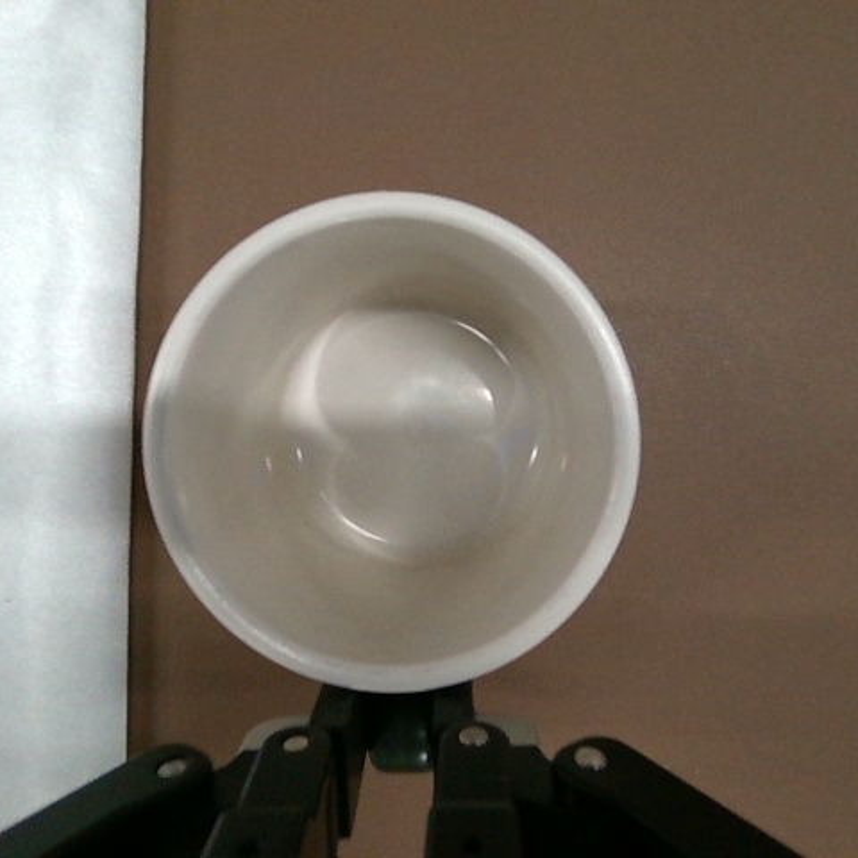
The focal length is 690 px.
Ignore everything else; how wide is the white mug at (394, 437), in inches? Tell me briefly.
The width of the white mug at (394, 437) is 3.7 inches.

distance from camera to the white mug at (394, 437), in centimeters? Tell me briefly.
The white mug at (394, 437) lies at roughly 19.4 centimeters from the camera.

